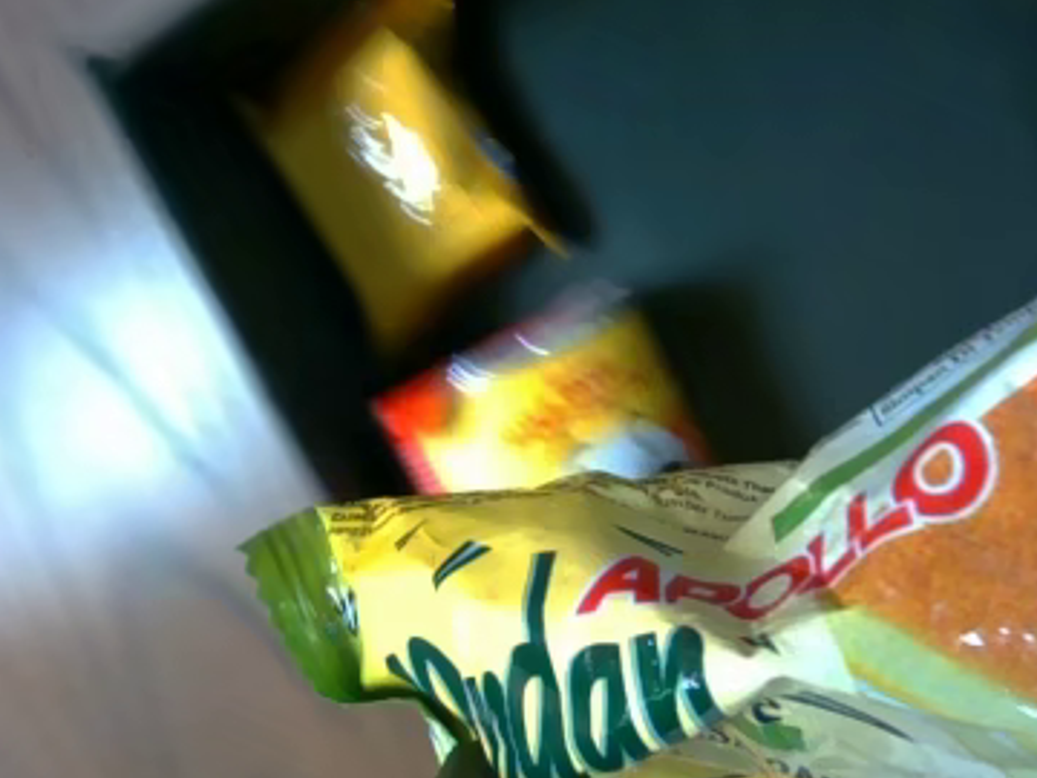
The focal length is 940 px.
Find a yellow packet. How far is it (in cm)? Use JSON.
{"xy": [393, 159], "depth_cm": 23.0}
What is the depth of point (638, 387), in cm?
20.3
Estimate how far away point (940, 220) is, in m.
0.231
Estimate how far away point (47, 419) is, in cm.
30.5
